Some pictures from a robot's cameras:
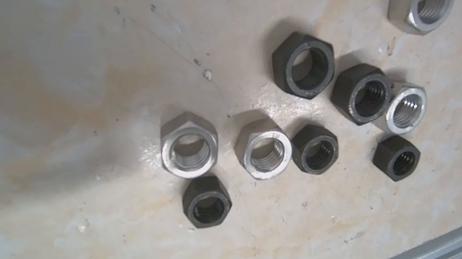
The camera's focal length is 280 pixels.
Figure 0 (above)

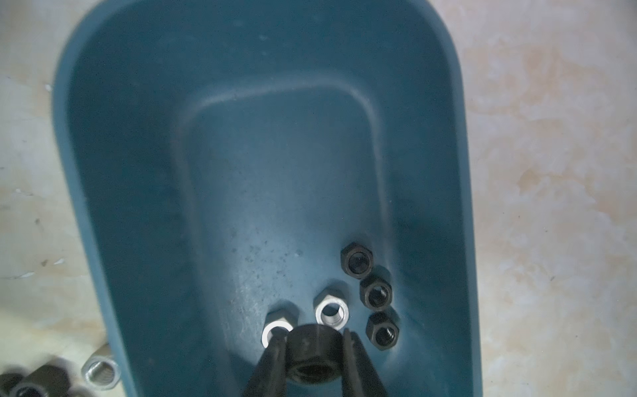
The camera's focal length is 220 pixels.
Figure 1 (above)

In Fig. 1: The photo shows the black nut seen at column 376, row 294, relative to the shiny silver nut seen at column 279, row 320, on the right.
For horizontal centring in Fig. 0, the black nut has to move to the left.
